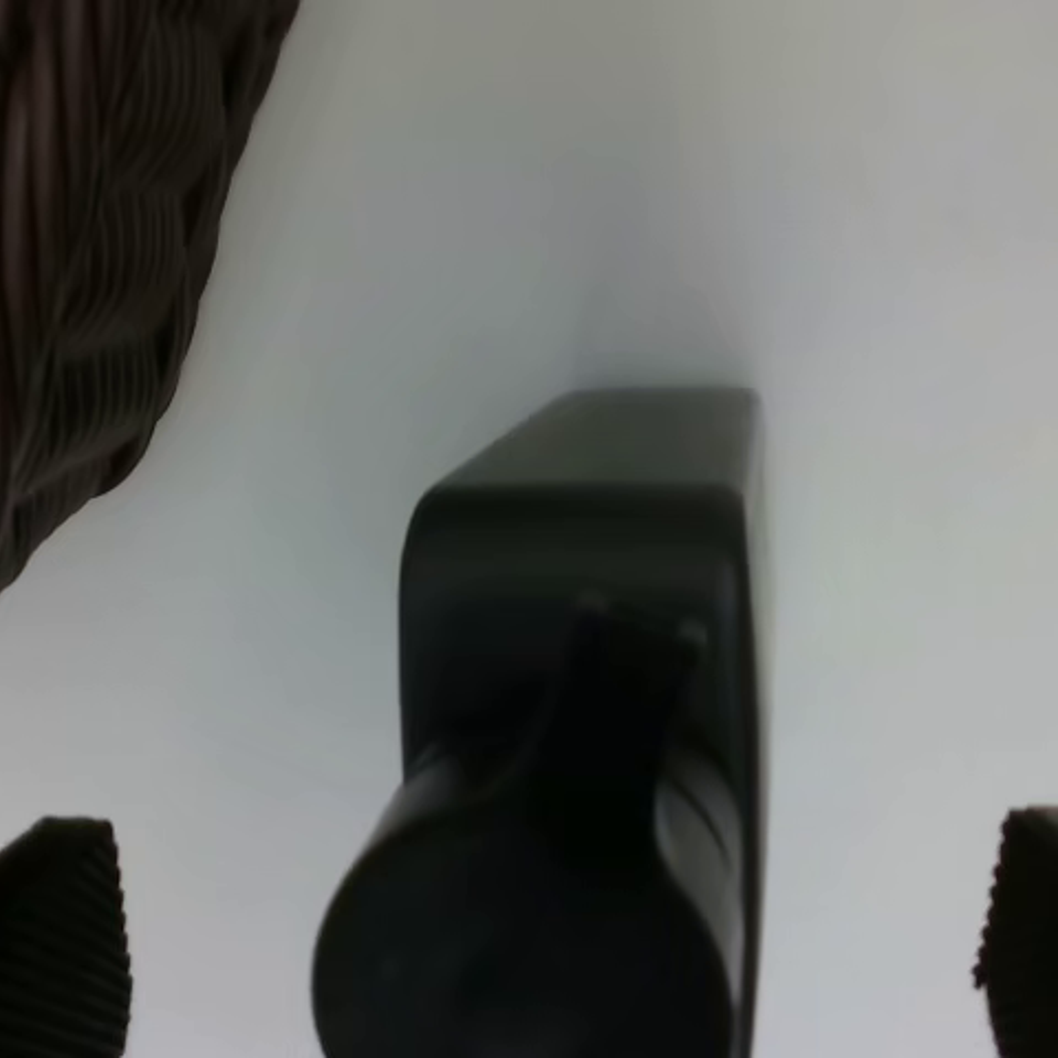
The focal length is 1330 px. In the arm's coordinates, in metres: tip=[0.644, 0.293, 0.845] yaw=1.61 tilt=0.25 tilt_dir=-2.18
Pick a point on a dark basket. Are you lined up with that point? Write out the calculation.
Dark basket: at (16, 164)
Spot straight below the gripper: (544, 862)
Error right in the image ≈ -0.051 m
Error up in the image ≈ 0.062 m
Image right, in the arm's axes = (cos(yaw), sin(yaw)) = (cos(1.61), sin(1.61)) = (-0.039, 0.999)
Image up, in the arm's axes = (-sin(yaw), cos(yaw)) = (-0.999, -0.039)
Move = error right * image right + error up * image up = -0.051 * (-0.039, 0.999) + 0.062 * (-0.999, -0.039) = (-0.060, -0.053) m
New position = tip + move = (0.644, 0.293) + (-0.060, -0.053) = (0.584, 0.240) m
Length of the move = sqrt((-0.060)^2 + (-0.053)^2) = 0.080 m
Lined up (within 0.02 m)? 0.080 >= 0.02, so no
